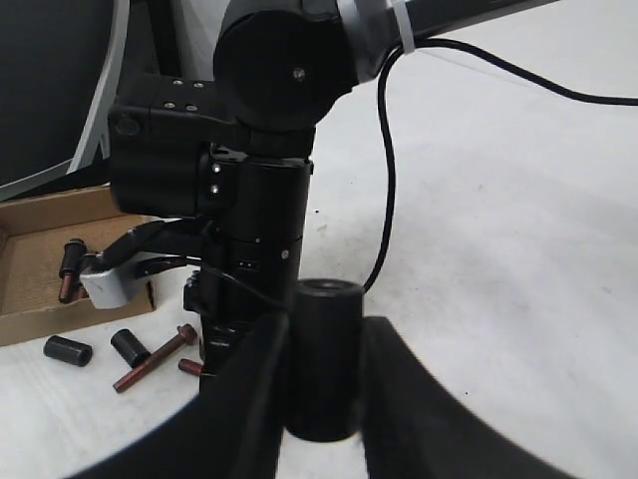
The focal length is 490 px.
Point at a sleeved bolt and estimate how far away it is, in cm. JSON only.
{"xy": [70, 267], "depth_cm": 47.2}
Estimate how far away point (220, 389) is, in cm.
8.2
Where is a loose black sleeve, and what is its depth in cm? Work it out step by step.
Location: (68, 350)
Edge pixels: (45, 344), (91, 358)
Size in the image = sqrt((91 - 45)**2 + (358 - 344)**2) = 48 px
True size ~ 3.8 cm
Distance from the camera = focal length * true size / size in the image = 490 * 3.8 / 48 = 38.8 cm
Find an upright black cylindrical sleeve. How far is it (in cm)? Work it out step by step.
Location: (324, 374)
Edge pixels: (319, 442), (327, 280)
Size in the image = sqrt((327 - 319)**2 + (442 - 280)**2) = 162 px
True size ~ 3.5 cm
Distance from the camera = focal length * true size / size in the image = 490 * 3.5 / 162 = 10.6 cm
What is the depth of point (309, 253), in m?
0.51
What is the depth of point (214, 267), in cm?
28.6
